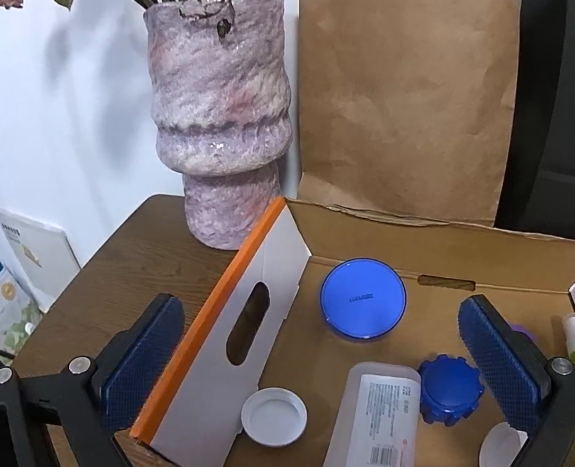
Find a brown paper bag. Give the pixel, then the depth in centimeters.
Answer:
(407, 98), 24.1 centimeters

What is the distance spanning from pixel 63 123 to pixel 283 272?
0.464 meters

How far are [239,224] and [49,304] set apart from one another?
104.2 cm

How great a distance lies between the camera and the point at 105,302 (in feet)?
0.895

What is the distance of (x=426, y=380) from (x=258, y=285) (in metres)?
0.134

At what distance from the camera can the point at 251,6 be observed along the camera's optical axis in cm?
19.2

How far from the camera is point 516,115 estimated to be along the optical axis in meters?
0.224

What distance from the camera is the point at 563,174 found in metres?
0.193

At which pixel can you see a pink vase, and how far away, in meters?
(220,114), 0.229 meters

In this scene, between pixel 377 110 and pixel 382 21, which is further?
pixel 377 110

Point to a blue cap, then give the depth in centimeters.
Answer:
[450,389], 17.9 centimeters

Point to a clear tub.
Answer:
(373, 436)

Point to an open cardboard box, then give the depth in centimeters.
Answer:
(450, 235), 25.0 centimeters

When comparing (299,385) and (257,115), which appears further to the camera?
(257,115)

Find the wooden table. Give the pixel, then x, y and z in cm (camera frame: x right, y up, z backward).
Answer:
(122,283), at (-16.5, -5.3, -29.4)

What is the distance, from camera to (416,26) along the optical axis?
0.683 ft

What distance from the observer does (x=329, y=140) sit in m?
0.293

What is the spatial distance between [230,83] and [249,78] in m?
0.016

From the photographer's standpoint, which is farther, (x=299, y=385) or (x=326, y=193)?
(x=326, y=193)

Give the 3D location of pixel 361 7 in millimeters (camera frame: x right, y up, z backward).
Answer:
(58, 187, -218)

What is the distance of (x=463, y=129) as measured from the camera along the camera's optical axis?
0.236m

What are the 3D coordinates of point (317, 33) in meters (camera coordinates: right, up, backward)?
(0.023, 0.175, -0.247)

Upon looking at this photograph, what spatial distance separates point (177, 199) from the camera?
1.367 feet
